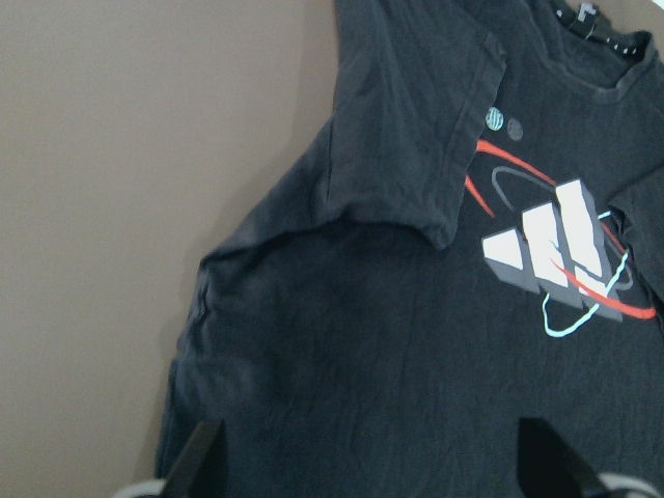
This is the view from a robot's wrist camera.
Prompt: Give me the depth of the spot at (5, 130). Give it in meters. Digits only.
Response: 0.289

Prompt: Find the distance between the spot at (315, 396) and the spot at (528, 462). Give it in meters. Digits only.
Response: 0.184

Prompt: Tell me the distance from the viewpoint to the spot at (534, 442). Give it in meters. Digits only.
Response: 0.161

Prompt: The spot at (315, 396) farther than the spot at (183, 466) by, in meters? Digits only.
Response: 0.198

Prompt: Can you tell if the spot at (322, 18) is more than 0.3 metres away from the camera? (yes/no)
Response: yes

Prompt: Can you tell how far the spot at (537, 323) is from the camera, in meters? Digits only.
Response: 0.421

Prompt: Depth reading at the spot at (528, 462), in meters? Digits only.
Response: 0.162

